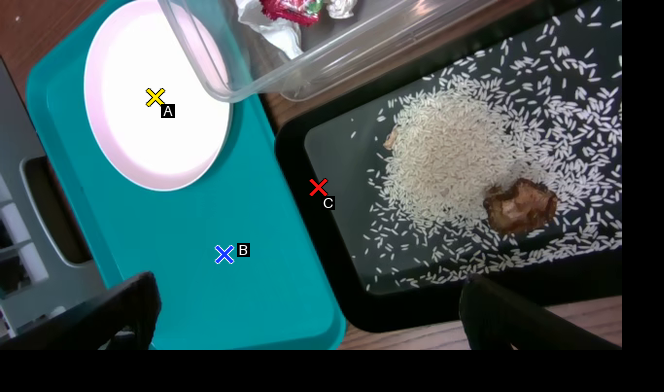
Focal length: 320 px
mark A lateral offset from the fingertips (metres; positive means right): -0.163
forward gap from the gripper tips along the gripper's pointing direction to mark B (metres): 0.205
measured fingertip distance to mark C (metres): 0.198
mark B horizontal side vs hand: left
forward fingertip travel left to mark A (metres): 0.262
